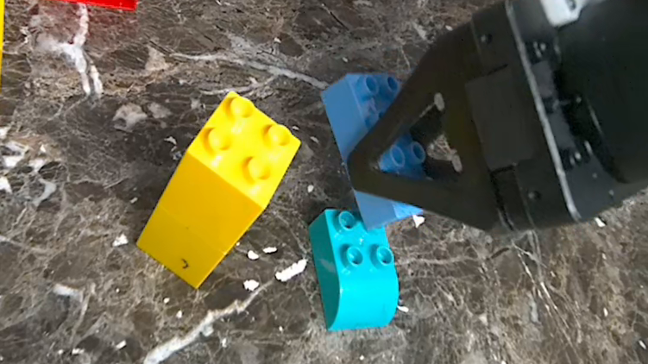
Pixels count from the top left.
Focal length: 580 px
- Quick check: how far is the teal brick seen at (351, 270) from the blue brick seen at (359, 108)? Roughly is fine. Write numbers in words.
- seven centimetres
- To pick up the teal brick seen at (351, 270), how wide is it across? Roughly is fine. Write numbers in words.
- four centimetres
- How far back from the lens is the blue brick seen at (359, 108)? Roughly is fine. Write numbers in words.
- twenty-six centimetres
